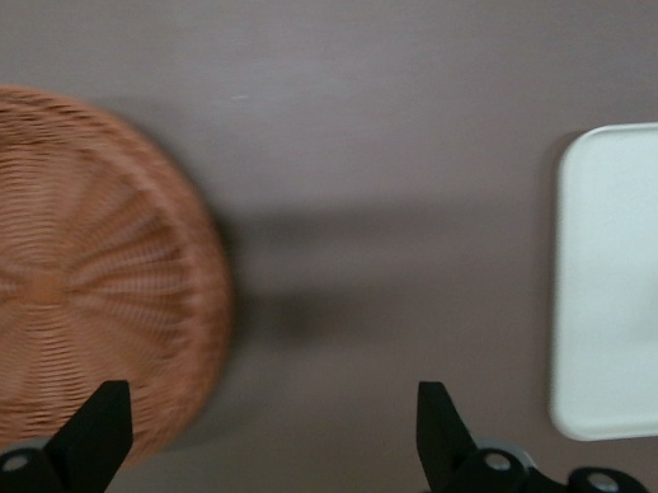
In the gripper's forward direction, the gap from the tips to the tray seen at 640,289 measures 23.9cm.
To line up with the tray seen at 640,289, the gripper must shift right.
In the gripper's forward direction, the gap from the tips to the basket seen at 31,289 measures 22.2cm.
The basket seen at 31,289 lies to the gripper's left.
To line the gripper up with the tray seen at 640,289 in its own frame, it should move 28.5cm right and 3.6cm down.
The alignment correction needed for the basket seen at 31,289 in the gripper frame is 21.0cm left and 3.0cm down.
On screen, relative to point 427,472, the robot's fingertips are higher.
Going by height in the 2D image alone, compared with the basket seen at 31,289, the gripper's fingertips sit lower.
